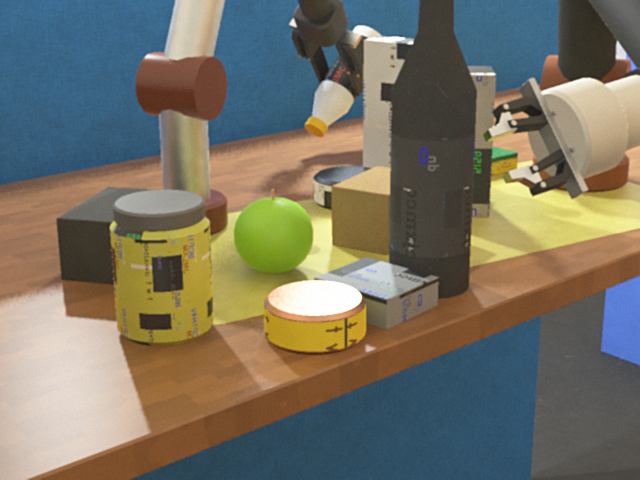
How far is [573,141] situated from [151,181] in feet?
2.161

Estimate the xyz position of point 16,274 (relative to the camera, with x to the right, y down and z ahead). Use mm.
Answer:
(-297, 34, 1044)

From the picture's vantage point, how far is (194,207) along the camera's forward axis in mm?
858

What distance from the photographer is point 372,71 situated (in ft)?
4.229

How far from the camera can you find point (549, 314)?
3.290 m

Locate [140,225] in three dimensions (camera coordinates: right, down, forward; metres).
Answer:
(-0.142, -0.011, 0.844)

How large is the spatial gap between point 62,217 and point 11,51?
419 mm

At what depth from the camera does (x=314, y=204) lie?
1268 millimetres

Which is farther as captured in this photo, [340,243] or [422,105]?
[340,243]

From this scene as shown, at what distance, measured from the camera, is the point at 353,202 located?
3.590 ft

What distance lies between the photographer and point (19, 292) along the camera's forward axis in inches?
39.27

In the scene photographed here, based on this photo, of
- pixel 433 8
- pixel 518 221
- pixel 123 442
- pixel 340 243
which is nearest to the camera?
pixel 123 442

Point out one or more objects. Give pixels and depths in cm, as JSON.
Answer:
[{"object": "box", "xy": [387, 290], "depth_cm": 91.8}]

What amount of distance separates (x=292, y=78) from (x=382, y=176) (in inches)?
21.69

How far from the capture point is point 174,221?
845mm

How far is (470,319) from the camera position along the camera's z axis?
94.2 cm

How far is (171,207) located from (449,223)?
25.5 centimetres

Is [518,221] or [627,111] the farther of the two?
[518,221]
